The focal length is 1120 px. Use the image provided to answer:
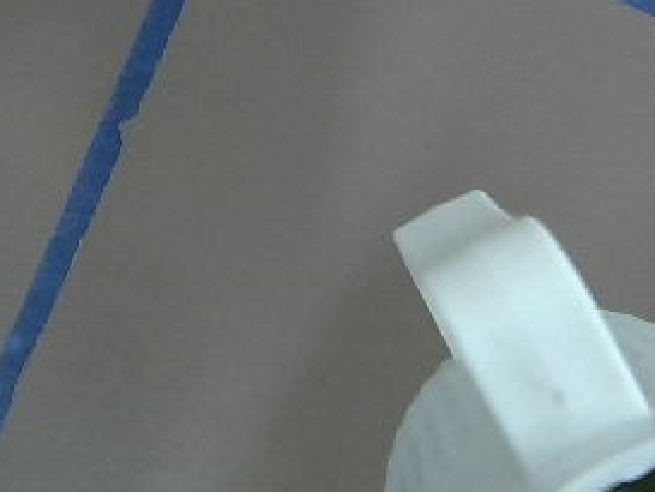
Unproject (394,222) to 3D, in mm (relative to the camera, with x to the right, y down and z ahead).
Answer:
(23, -8, 384)

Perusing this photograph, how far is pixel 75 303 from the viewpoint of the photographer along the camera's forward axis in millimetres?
370

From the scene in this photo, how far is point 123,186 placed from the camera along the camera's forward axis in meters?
0.36

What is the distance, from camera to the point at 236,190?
1.200 ft

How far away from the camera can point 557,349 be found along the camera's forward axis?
0.490ft

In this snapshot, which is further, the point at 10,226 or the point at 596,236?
the point at 596,236

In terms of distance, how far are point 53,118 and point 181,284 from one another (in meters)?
0.07

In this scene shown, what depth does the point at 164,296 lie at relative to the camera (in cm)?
37.6

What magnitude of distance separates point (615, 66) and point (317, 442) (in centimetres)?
17.1

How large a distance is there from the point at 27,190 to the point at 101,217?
25 millimetres

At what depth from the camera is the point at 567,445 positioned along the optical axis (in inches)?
5.79

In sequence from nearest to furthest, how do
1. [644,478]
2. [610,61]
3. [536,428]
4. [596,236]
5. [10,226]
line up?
[536,428], [644,478], [10,226], [610,61], [596,236]

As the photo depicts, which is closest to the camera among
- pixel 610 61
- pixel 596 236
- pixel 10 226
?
pixel 10 226

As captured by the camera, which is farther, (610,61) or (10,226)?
(610,61)

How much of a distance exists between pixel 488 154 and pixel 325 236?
6.3cm

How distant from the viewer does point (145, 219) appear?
363 millimetres

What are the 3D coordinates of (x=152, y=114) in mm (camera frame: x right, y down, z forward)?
(-55, -42, 349)

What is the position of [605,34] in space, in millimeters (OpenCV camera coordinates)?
(94, -72, 373)

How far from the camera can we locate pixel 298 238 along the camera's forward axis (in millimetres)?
378

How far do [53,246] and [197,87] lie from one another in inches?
2.71

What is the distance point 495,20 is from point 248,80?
0.08m

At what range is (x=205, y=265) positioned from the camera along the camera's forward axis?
1.228 feet

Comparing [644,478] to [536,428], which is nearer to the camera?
[536,428]
